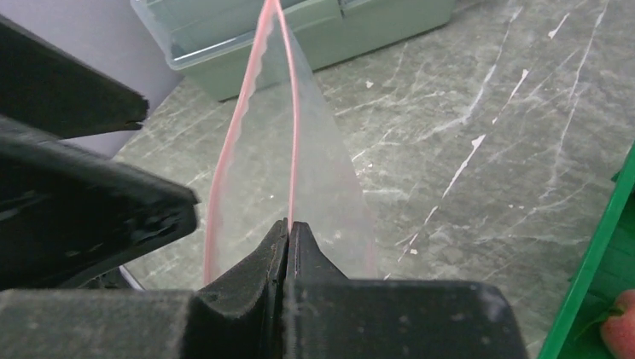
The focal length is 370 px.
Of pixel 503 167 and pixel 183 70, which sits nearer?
pixel 503 167

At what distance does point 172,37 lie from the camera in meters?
0.50

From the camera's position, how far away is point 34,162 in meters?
0.07

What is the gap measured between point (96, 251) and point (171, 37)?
483mm

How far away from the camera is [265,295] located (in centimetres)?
7.4

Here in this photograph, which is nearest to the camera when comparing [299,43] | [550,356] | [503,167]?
[550,356]

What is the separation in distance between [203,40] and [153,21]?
6.7 cm

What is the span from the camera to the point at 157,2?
1.487 ft

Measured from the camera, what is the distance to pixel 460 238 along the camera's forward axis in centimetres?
42.9

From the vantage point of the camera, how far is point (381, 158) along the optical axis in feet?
1.64

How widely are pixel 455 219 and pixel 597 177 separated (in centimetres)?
15.9

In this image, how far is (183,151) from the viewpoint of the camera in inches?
23.72

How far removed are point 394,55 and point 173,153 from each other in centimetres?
38.7

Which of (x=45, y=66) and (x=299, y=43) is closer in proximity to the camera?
(x=45, y=66)

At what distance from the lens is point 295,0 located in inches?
18.71

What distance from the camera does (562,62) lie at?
1.601 feet

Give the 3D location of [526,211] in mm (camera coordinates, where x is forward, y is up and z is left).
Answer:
(421, -37, -235)

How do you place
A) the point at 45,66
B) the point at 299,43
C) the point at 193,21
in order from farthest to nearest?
the point at 299,43 → the point at 193,21 → the point at 45,66

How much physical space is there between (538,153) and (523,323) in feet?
0.65

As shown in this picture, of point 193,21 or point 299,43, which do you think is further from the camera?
point 299,43

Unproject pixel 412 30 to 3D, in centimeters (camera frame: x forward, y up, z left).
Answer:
(55.4, 22.1, -14.1)

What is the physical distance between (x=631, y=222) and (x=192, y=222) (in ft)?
1.51

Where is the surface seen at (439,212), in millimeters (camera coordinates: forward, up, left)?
(448, -40, -147)
